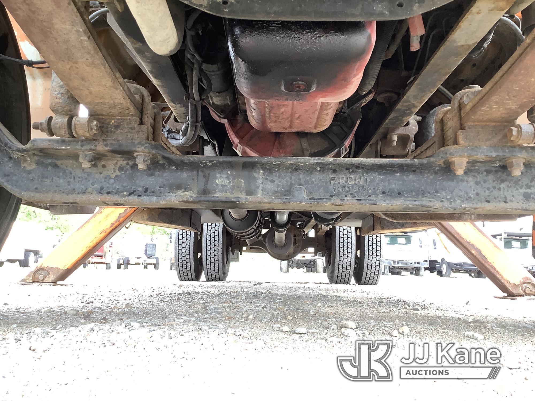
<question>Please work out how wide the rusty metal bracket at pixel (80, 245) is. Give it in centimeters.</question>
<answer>~21.2 cm</answer>
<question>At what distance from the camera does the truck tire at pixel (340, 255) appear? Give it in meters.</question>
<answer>~4.934 m</answer>
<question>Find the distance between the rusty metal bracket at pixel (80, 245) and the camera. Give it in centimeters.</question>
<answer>~311.2 cm</answer>
